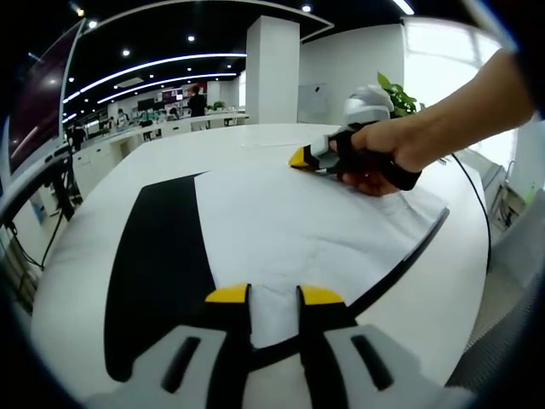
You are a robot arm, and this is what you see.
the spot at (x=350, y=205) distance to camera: 21 centimetres.
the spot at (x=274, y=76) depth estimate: 233 centimetres.
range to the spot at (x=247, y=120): 293 centimetres.
